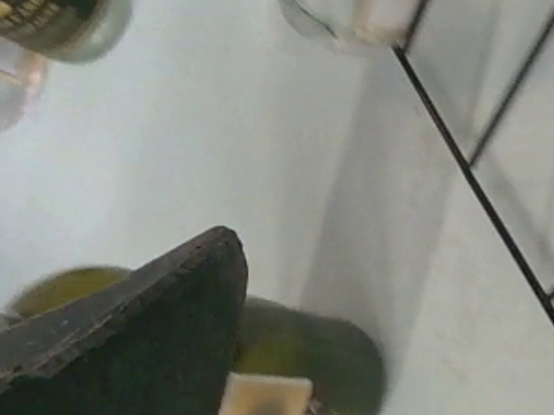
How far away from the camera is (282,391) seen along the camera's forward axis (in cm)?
35.5

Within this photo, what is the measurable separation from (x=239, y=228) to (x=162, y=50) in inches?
6.24

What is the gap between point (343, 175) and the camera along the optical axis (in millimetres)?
486

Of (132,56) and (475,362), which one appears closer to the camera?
(475,362)

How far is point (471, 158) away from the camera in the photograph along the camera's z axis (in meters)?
0.441

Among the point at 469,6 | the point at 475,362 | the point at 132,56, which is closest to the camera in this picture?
the point at 475,362

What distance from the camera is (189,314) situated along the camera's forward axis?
5.09 inches

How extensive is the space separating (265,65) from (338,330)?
203mm

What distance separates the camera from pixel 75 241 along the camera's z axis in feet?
1.947

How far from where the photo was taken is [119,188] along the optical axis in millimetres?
584

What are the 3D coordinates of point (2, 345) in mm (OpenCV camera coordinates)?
(-31, 16, 104)

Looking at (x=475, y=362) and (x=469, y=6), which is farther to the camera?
(x=469, y=6)

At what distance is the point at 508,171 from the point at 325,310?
0.133 meters

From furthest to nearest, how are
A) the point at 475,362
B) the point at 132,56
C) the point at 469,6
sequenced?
the point at 132,56 > the point at 469,6 > the point at 475,362

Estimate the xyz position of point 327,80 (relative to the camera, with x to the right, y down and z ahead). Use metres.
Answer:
(0.033, -0.081, 0.510)

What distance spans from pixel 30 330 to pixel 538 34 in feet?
1.281

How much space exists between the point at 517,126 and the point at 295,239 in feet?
0.495

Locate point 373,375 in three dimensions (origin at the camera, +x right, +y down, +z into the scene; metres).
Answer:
(0.052, 0.088, 0.428)

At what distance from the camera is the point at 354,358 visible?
1.360 ft

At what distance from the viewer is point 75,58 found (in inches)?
24.47

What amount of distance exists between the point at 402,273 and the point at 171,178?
18.6 cm

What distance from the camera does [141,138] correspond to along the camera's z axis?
0.584m
